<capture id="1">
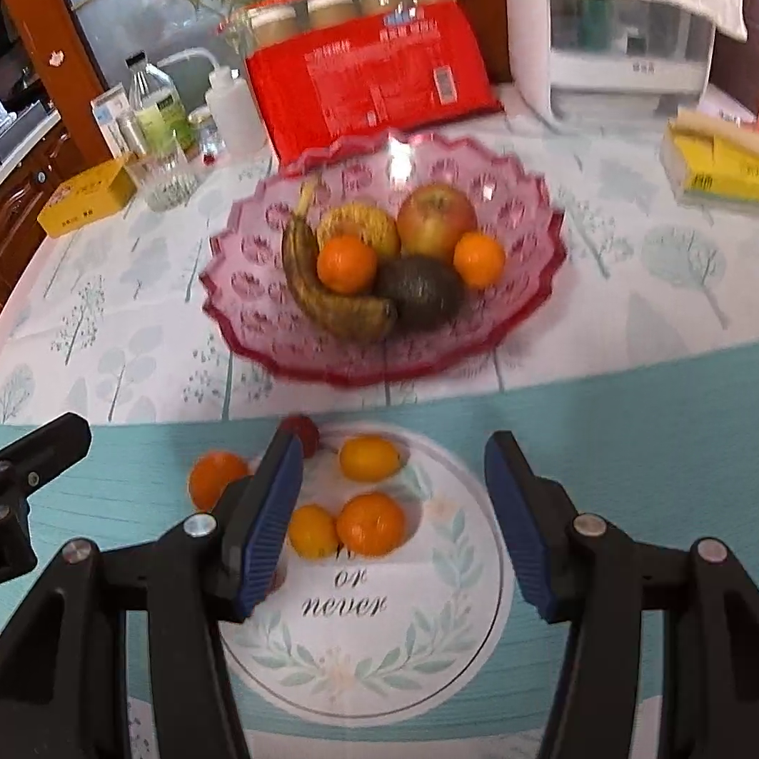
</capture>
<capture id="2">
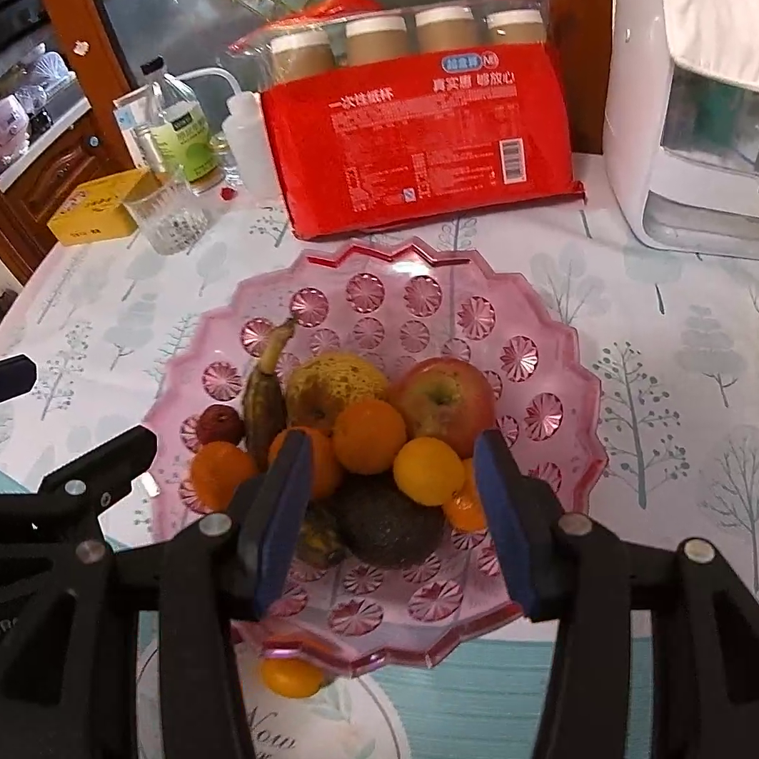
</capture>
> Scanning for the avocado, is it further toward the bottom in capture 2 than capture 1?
Yes
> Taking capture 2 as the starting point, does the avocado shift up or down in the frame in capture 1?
Up
